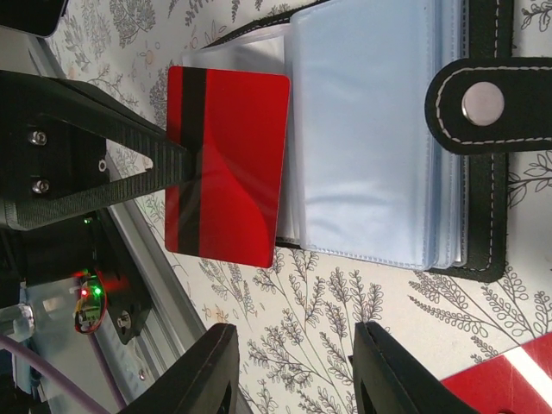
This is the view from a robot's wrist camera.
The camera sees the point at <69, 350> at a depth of 48.9 cm.
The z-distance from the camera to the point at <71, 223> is 32.0 cm.
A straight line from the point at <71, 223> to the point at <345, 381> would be 26.4 cm long.
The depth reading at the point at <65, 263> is 31.4 cm.
